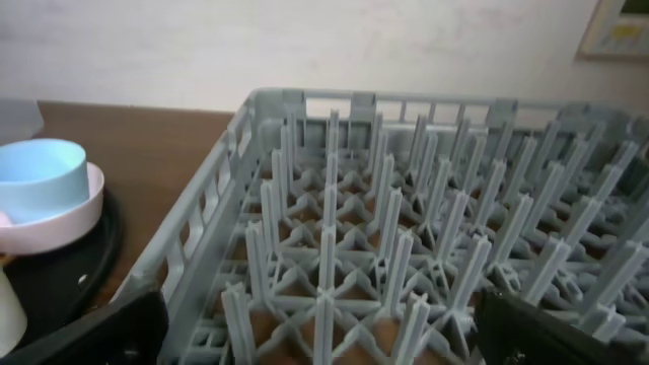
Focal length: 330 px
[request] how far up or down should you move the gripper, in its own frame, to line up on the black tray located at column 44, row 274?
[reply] 13 cm down
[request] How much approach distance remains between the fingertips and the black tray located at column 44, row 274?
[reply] 17 cm
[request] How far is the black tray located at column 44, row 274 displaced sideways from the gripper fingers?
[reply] 26 cm to the left
